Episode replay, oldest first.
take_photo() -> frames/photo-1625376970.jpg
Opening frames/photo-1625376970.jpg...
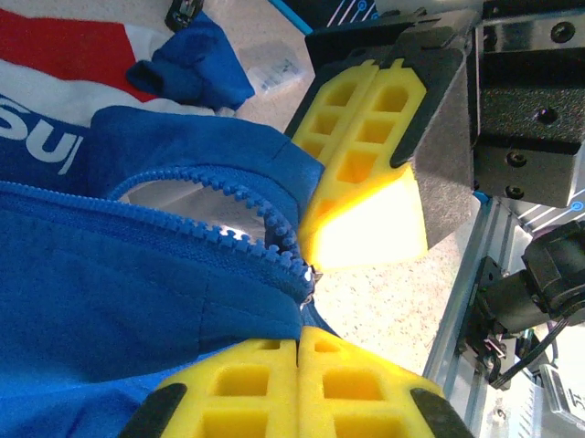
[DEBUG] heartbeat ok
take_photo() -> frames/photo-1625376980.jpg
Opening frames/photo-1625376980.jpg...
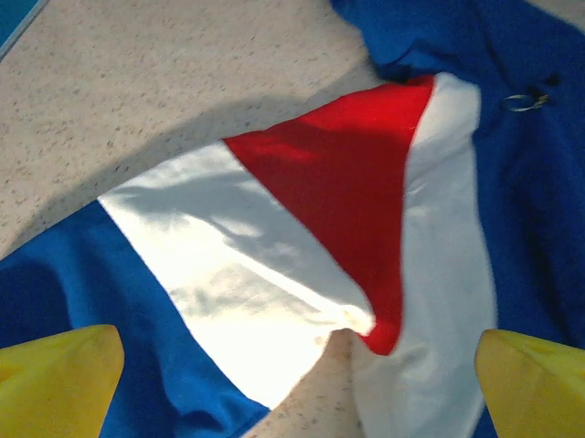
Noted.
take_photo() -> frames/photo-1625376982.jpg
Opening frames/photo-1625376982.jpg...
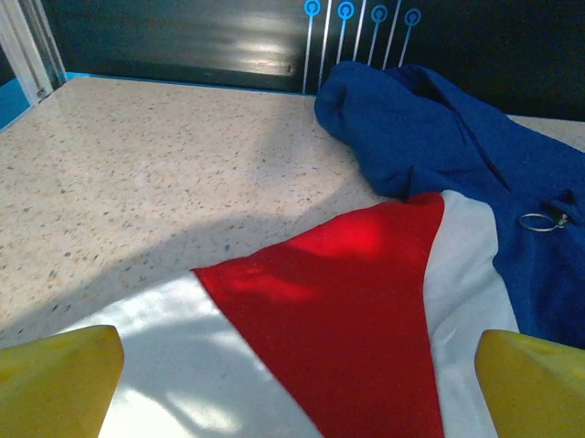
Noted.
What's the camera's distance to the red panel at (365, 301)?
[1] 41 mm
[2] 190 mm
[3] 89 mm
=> [2] 190 mm
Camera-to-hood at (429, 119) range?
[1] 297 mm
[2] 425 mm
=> [1] 297 mm
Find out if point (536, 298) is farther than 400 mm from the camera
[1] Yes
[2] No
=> [2] No
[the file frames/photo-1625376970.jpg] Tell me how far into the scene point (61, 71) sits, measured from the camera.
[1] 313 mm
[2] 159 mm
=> [1] 313 mm
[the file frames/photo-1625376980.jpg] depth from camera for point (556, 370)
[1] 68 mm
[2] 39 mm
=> [1] 68 mm
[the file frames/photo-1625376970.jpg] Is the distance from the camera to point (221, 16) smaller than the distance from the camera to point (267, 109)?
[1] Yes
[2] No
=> [2] No
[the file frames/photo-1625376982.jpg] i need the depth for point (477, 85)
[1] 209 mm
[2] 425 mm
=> [2] 425 mm
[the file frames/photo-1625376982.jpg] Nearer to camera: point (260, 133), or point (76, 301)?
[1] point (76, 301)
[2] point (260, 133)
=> [1] point (76, 301)
